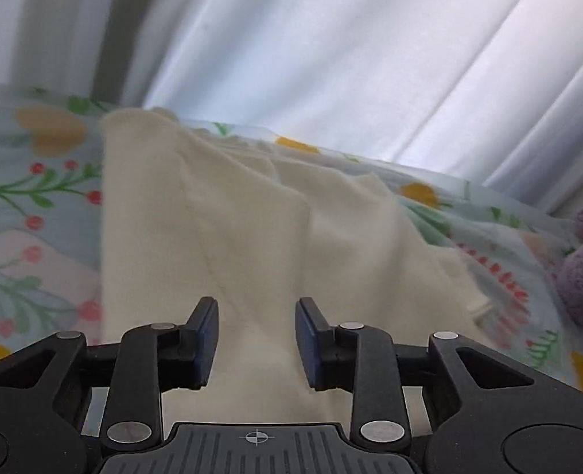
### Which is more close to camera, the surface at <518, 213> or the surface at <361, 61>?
The surface at <361, 61>

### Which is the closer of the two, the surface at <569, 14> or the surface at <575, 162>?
The surface at <569, 14>

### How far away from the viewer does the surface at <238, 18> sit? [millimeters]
Approximately 358mm

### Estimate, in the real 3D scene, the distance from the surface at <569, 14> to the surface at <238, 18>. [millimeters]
Approximately 416mm

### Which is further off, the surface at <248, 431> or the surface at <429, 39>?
The surface at <429, 39>

